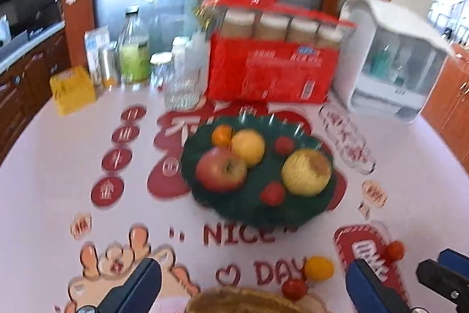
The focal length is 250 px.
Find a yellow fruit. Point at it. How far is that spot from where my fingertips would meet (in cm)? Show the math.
Where the fingertips would meet: at (250, 259), depth ≈ 13.1 cm
Yellow fruit: at (248, 145), depth ≈ 35.2 cm
Ahead = object depth - fingertip depth = 35.2 - 13.1 = 22.1 cm
Right of the fingertips ≈ -0.3 cm
Down from the fingertips ≈ -10.5 cm
Distance = √(ahead² + right² + down²) = √(22.1² + (-0.3)² + (-10.5)²) = 24.5 cm
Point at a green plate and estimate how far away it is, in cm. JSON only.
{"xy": [242, 205], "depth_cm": 33.9}
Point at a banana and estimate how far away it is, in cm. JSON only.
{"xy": [226, 302], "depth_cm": 23.0}
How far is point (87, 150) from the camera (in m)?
0.38
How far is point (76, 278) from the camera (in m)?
0.24
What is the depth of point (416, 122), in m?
0.63
